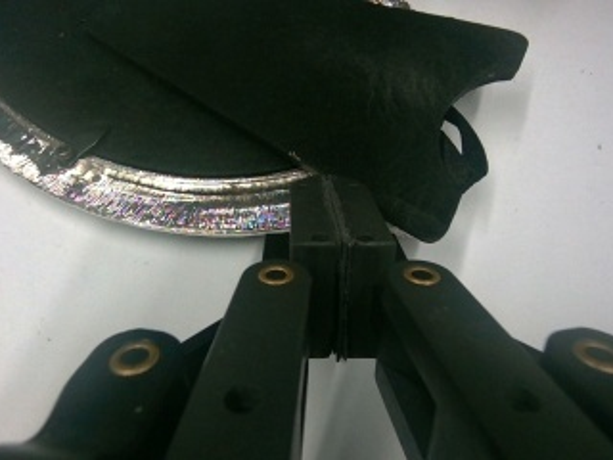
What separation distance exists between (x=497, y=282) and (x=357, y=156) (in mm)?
49

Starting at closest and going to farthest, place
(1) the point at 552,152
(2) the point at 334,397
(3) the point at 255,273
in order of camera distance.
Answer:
(3) the point at 255,273 < (2) the point at 334,397 < (1) the point at 552,152

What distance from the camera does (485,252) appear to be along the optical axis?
4.37 inches

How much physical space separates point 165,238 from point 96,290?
2.2 centimetres

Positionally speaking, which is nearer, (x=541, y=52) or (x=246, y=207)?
(x=246, y=207)

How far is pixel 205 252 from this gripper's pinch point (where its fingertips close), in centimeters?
3.2

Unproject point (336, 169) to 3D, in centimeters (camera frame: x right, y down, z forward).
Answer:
(0.7, -1.4, 9.8)

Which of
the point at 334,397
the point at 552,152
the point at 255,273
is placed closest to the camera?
the point at 255,273

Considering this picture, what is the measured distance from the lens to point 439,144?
101 mm

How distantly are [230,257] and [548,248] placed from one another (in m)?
0.085

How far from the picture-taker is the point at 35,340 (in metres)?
0.104

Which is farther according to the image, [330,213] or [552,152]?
[552,152]

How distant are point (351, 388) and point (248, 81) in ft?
0.282

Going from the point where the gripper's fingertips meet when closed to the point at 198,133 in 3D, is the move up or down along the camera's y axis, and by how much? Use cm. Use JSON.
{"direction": "up", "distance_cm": 2.3}

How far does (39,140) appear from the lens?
11.8 centimetres

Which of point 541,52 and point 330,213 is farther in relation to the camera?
point 541,52

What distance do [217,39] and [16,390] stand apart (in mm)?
109

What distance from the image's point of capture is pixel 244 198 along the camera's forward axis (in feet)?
0.343

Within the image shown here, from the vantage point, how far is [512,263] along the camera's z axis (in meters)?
0.109

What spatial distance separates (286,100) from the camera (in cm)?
10.9

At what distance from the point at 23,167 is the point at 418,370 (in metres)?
0.120

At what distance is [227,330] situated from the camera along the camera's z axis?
5.9 centimetres

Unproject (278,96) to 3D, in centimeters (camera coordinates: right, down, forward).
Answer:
(-0.8, -3.6, 11.2)

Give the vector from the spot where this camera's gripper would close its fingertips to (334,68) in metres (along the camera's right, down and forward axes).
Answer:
(0.004, -0.038, 0.000)

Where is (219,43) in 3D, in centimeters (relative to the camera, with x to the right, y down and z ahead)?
(-2.6, -5.6, 12.4)

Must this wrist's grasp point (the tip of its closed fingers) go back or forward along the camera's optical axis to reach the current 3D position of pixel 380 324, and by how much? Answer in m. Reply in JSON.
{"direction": "back", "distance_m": 0.032}

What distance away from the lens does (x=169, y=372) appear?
5.5 centimetres
